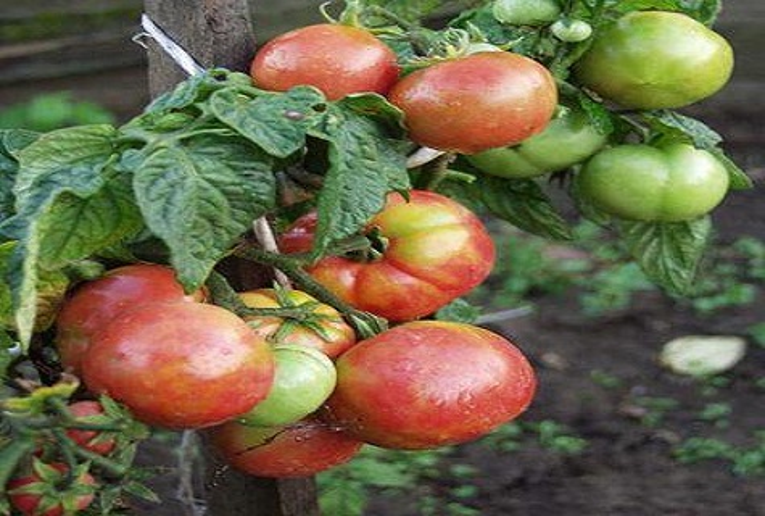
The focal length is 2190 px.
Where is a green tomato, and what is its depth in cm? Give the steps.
Location: (654, 183)
Edge pixels: (577, 181), (727, 183)
Size in the image = √((727 - 577)² + (183 - 181)²) = 150 px
Actual size ≈ 6.5 cm
Depth = focal length · actual size / size in the image = 2190 · 6.5 / 150 = 94.9 cm
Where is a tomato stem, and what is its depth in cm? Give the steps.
Location: (316, 289)
Edge pixels: (239, 249), (380, 331)
Size in the image = √((380 - 239)² + (331 - 249)²) = 163 px
Actual size ≈ 6.3 cm
Depth = focal length · actual size / size in the image = 2190 · 6.3 / 163 = 84.6 cm
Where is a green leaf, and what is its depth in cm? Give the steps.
Location: (356, 166)
Edge pixels: (319, 255), (374, 95)
Size in the image = √((374 - 319)² + (255 - 95)²) = 169 px
Actual size ≈ 6.2 cm
Depth = focal length · actual size / size in the image = 2190 · 6.2 / 169 = 80.3 cm
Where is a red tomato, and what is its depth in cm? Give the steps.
Location: (429, 386)
Edge pixels: (330, 397), (533, 373)
Size in the image = √((533 - 330)² + (397 - 373)²) = 204 px
Actual size ≈ 7.5 cm
Depth = focal length · actual size / size in the image = 2190 · 7.5 / 204 = 80.5 cm
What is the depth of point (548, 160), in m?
0.94
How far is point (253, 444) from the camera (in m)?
0.83
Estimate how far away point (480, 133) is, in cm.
82.6
